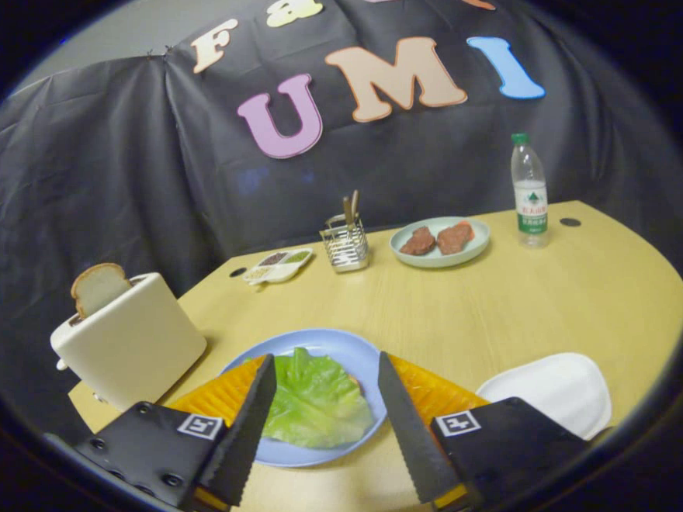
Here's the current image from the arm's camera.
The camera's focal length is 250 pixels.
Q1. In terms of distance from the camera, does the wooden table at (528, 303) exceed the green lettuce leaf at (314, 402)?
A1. Yes.

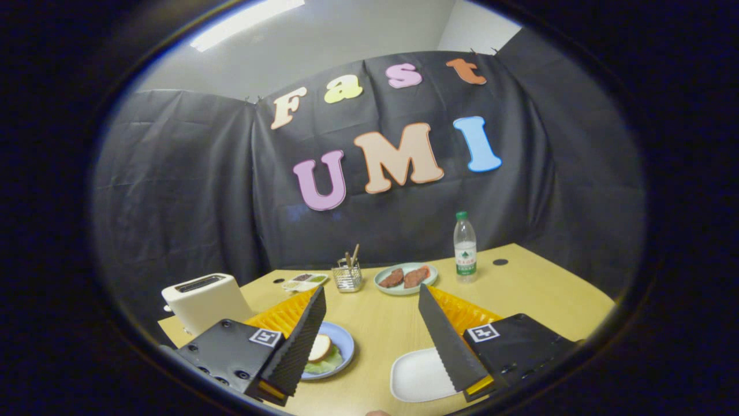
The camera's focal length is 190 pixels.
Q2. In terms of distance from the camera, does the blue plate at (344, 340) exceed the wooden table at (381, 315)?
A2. No.

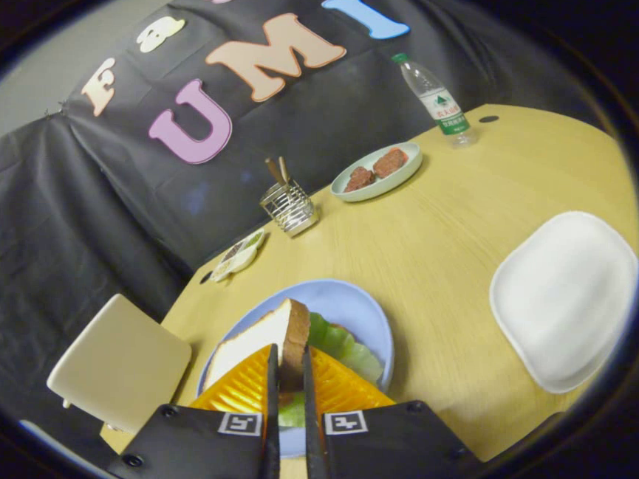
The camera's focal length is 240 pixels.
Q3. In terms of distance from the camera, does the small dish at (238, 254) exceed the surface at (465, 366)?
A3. Yes.

